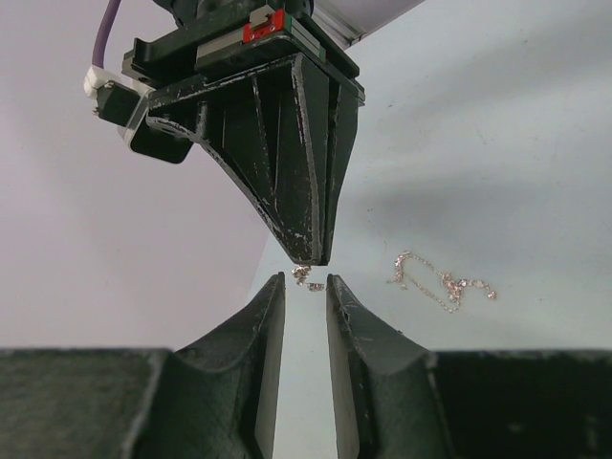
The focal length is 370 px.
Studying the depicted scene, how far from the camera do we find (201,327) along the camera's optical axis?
0.625 meters

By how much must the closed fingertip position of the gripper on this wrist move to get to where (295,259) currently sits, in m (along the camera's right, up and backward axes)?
(-0.004, 0.006, -0.006)

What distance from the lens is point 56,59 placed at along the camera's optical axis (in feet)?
1.698

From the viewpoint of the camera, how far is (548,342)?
0.837ft

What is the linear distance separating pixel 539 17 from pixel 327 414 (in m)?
0.454

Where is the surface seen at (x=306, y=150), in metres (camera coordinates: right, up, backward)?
(-0.001, 0.033, -0.150)

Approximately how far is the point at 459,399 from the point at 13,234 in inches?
24.39

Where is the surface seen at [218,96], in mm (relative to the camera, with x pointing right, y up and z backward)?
(-42, 63, -171)

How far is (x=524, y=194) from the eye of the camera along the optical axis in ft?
1.006

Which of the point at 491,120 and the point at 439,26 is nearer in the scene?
the point at 491,120

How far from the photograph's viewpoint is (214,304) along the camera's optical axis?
0.639m

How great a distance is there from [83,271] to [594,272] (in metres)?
0.596

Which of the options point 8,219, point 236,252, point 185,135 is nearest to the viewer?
point 185,135

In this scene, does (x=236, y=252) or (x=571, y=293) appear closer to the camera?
(x=571, y=293)

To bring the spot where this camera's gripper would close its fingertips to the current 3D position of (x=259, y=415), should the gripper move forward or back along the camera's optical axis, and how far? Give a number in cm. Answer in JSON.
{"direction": "back", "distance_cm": 8.1}

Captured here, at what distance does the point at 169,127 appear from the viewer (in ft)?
0.635

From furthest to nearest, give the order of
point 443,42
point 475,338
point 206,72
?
1. point 443,42
2. point 475,338
3. point 206,72

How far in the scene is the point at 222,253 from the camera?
64.5 centimetres

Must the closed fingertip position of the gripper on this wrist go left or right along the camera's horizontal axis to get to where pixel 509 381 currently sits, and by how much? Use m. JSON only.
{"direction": "right", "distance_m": 0.020}

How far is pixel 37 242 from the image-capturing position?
0.510 m

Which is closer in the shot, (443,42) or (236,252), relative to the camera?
(443,42)

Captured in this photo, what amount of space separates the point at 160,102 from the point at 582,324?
0.950 feet

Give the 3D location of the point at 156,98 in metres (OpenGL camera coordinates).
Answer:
(-0.079, 0.070, -0.192)

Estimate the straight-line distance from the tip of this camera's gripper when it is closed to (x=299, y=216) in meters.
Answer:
0.025

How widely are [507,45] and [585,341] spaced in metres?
0.296

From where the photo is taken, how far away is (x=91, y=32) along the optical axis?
0.535 meters

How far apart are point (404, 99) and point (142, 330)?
1.683 ft
